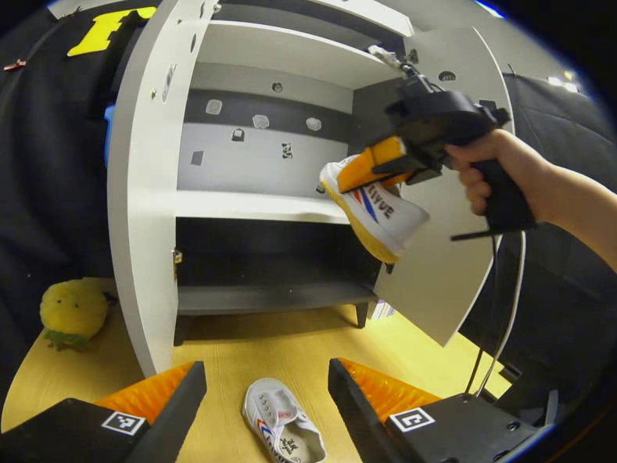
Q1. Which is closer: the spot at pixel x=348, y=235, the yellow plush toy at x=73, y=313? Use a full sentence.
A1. In the comparison between the spot at pixel x=348, y=235 and the yellow plush toy at x=73, y=313, the closer to the camera is the yellow plush toy at x=73, y=313.

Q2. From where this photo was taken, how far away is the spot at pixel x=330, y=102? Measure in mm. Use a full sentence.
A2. The camera sees the spot at pixel x=330, y=102 at a depth of 655 mm.

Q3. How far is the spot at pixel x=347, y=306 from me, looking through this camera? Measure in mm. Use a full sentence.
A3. Seen from the camera, the spot at pixel x=347, y=306 lies at a depth of 691 mm.

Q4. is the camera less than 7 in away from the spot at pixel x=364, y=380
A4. Yes.

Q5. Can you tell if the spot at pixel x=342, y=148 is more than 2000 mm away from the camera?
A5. No.

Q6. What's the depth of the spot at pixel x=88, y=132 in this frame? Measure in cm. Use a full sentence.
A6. From the lens, the spot at pixel x=88, y=132 is about 45.8 cm away.

